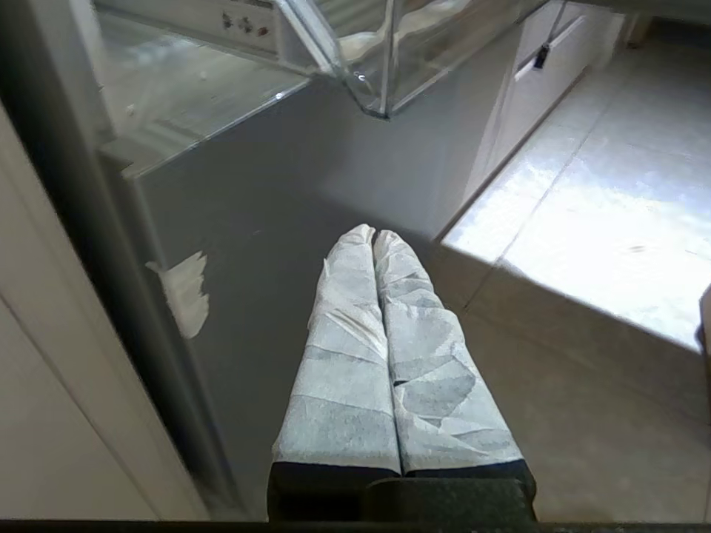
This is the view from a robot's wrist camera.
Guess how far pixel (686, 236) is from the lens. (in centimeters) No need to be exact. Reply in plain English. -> The estimated depth of pixel (686, 236) from the camera is 153 centimeters.
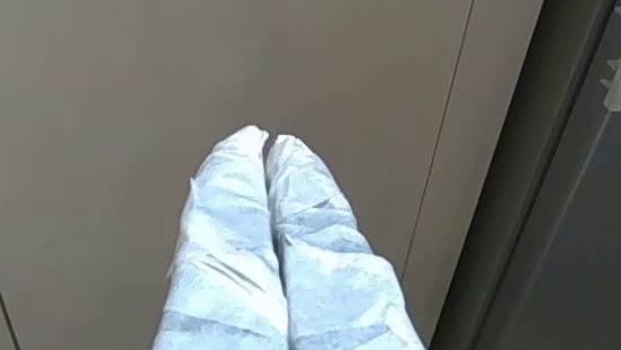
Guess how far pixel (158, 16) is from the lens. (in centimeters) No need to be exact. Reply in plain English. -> The estimated depth of pixel (158, 16) from the camera is 56 centimeters.
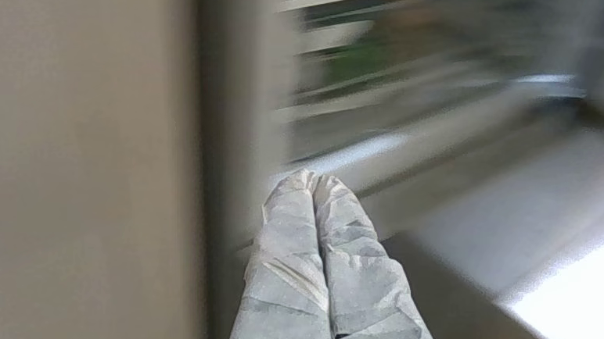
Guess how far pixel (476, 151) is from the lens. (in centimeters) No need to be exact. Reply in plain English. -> The estimated depth of pixel (476, 151) from the camera is 64 centimeters.
